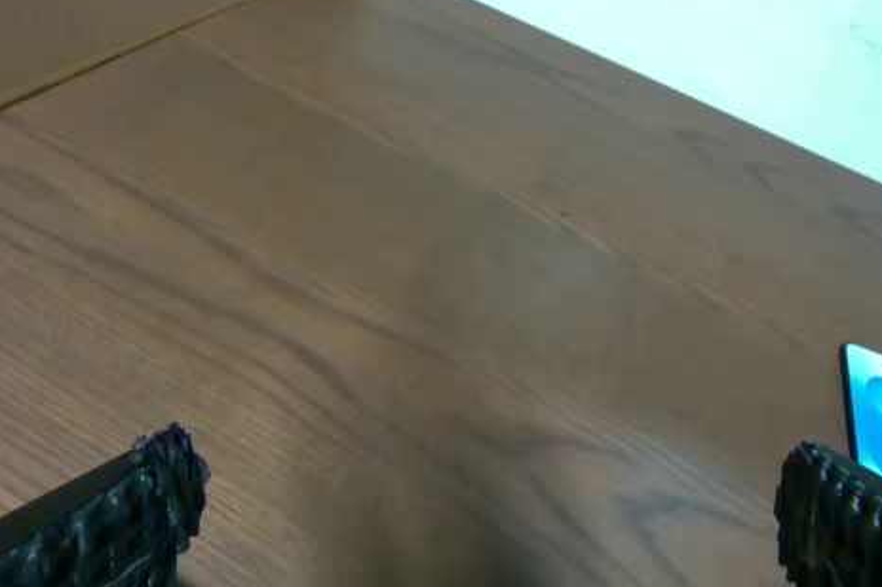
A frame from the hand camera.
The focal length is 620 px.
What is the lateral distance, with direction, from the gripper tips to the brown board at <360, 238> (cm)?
left by 10.5
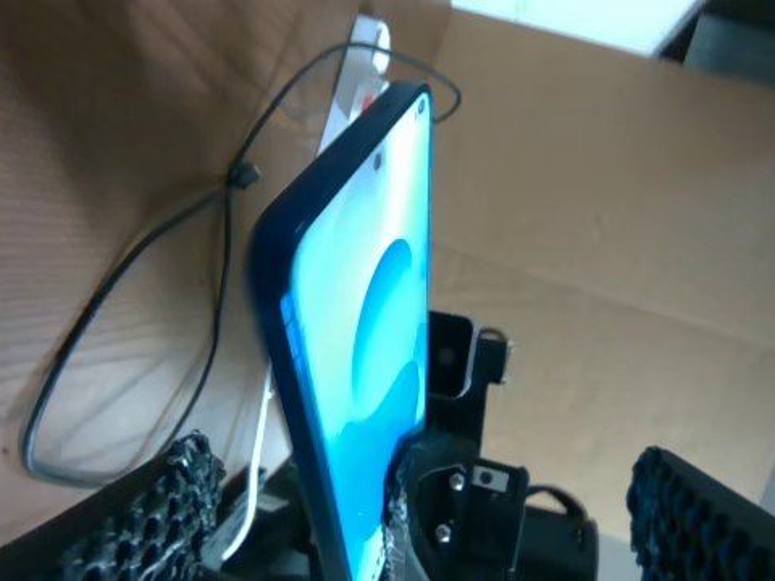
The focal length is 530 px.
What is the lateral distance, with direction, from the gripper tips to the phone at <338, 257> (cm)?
left by 1.4
